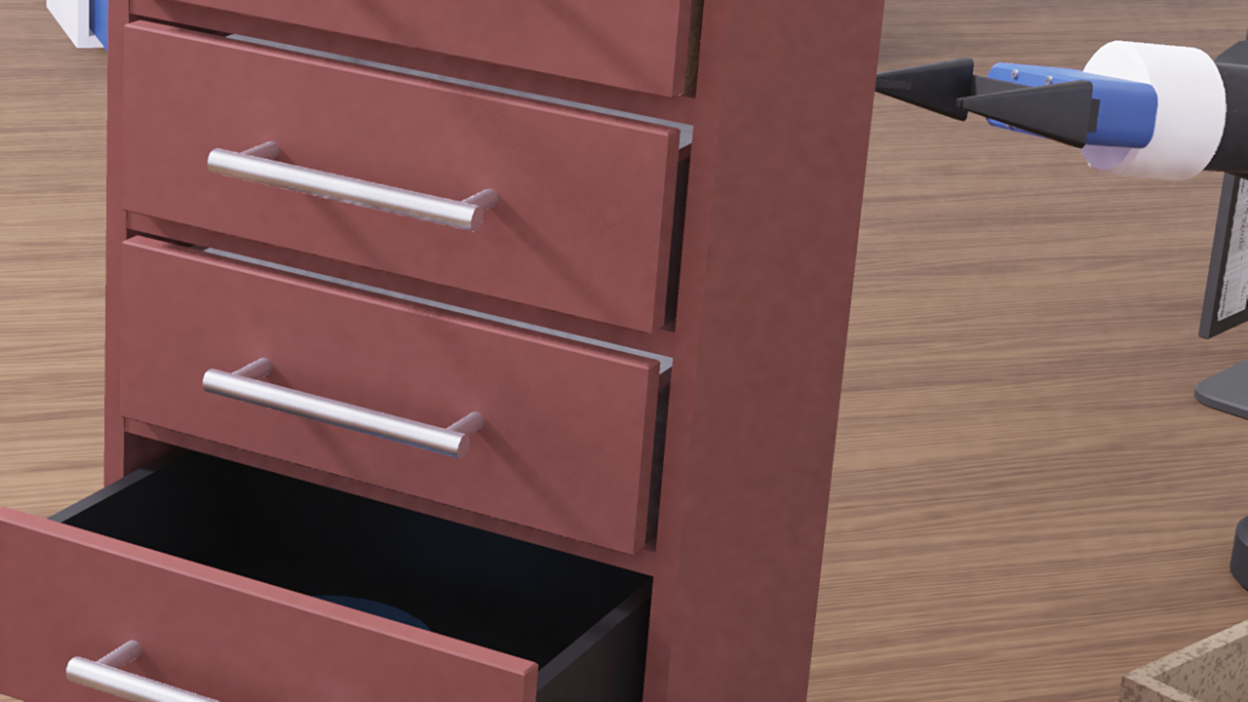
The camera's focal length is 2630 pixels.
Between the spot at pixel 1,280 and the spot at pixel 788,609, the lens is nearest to the spot at pixel 788,609.
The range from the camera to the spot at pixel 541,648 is 1.28 m.
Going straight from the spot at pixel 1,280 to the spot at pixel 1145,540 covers 0.91 m.
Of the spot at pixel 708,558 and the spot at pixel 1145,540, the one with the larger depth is the spot at pixel 1145,540.
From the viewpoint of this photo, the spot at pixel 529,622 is 1.29 m away.
